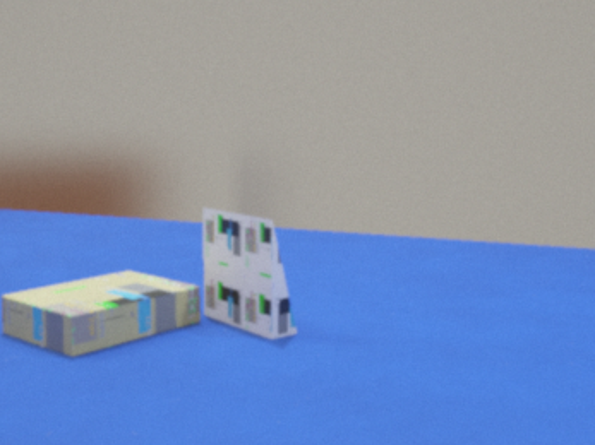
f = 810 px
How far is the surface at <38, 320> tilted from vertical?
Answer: 0 deg
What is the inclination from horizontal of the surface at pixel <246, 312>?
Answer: 90 deg
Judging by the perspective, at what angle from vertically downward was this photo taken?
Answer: 82 deg
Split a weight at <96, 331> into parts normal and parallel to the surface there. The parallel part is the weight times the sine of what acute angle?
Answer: 90 deg
